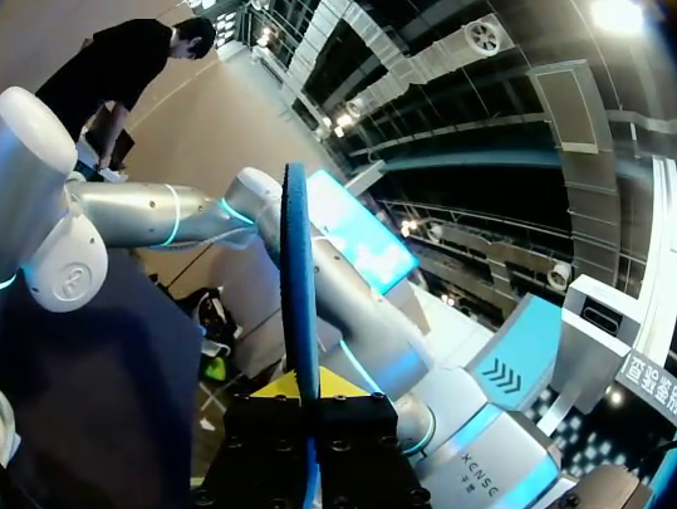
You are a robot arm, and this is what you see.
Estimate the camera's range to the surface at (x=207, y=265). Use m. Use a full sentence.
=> Relative to the camera, the surface at (x=207, y=265) sits at a depth of 2.02 meters.
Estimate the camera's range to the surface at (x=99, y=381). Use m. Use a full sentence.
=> Relative to the camera, the surface at (x=99, y=381) sits at a depth of 0.33 meters.
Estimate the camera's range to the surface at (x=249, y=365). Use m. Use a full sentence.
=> Relative to the camera, the surface at (x=249, y=365) sits at a depth of 2.13 meters.
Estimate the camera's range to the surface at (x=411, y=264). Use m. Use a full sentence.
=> Relative to the camera, the surface at (x=411, y=264) sits at a depth of 1.74 meters.
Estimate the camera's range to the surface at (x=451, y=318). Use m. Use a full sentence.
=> Relative to the camera, the surface at (x=451, y=318) sits at a depth of 3.10 meters.
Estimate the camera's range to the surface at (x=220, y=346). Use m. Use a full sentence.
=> Relative to the camera, the surface at (x=220, y=346) sits at a depth of 1.49 meters.
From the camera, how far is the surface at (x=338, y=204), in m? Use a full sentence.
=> From where the picture was taken, the surface at (x=338, y=204) is about 1.91 meters away.
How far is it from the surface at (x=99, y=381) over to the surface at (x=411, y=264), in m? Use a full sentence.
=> A string stretched from the surface at (x=99, y=381) to the surface at (x=411, y=264) would measure 1.73 meters.
